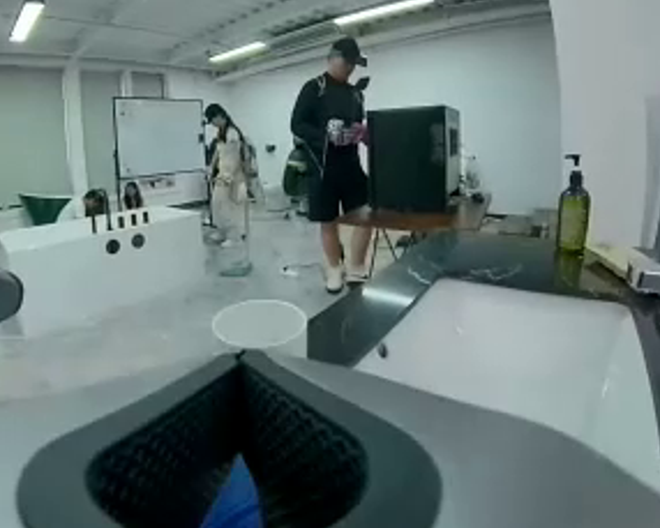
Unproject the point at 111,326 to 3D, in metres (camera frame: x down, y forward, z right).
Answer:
(0.488, 2.115, -1.453)

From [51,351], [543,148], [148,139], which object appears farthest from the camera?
[543,148]

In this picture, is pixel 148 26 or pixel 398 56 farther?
pixel 398 56

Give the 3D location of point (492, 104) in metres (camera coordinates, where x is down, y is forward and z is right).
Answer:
(-2.010, 4.310, 2.266)

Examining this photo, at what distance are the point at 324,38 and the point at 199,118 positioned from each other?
7.714 feet

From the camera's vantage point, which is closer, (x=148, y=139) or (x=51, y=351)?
(x=51, y=351)

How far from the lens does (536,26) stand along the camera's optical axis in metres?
3.609

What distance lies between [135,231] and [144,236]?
0.284 ft

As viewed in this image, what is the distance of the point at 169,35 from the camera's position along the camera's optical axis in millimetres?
4081

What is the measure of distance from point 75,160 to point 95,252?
338.9 centimetres

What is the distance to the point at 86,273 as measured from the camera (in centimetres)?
204.7

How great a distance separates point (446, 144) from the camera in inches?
61.00

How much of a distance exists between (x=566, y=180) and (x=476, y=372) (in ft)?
3.207

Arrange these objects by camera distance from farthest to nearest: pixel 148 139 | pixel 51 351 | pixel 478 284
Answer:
1. pixel 148 139
2. pixel 51 351
3. pixel 478 284

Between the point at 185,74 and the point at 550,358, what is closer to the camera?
the point at 550,358

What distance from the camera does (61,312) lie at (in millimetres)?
1972

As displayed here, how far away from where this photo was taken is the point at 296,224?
4.826 meters

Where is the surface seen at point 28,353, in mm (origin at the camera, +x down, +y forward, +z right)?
(658, 1667, -1780)

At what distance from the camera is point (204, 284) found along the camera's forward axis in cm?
284.6

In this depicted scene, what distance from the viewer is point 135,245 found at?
7.512 feet

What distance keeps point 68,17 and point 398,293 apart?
194.64 inches

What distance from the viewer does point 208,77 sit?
5.135 m

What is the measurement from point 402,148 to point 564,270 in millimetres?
1171
